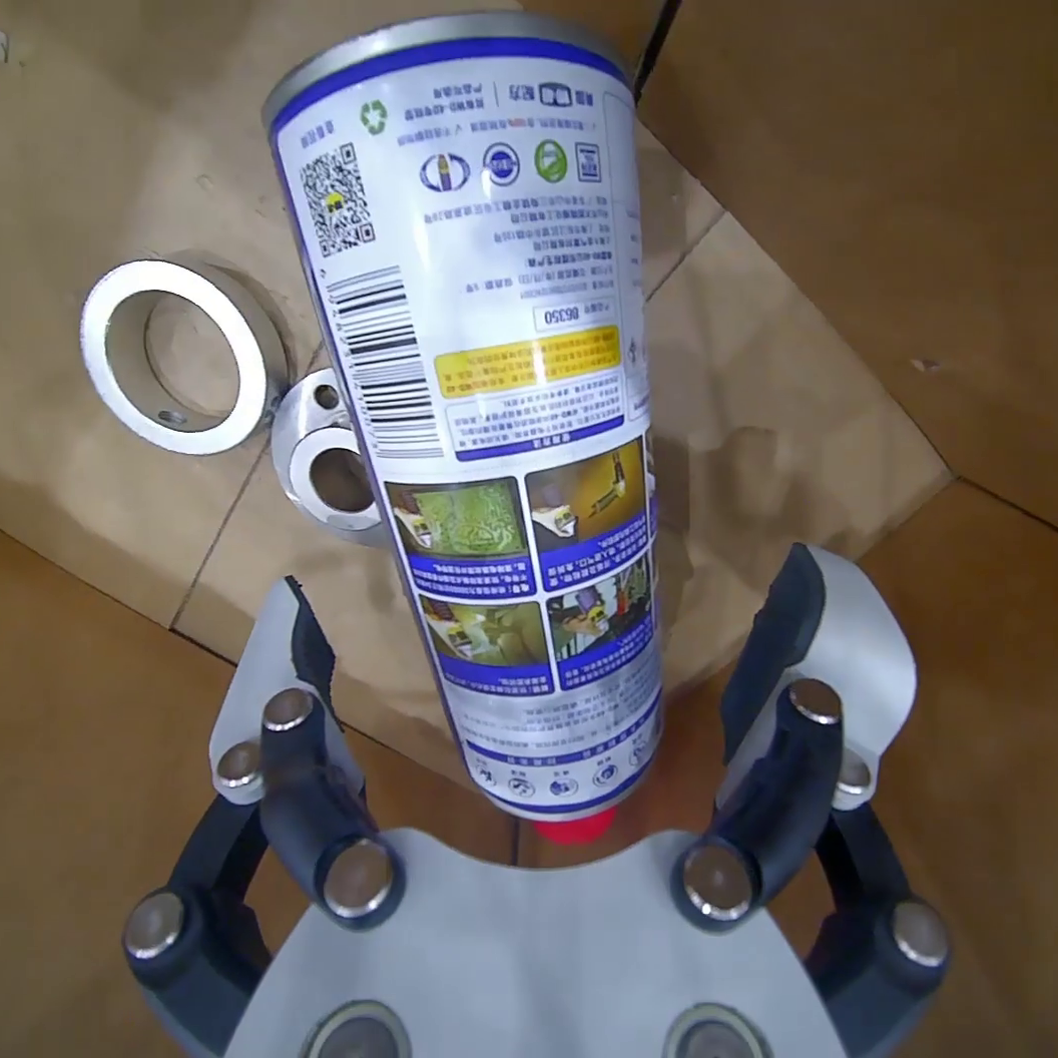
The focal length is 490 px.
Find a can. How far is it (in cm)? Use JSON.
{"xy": [474, 399], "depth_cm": 8.0}
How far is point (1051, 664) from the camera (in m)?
0.10
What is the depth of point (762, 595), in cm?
17.6
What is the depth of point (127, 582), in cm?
17.2
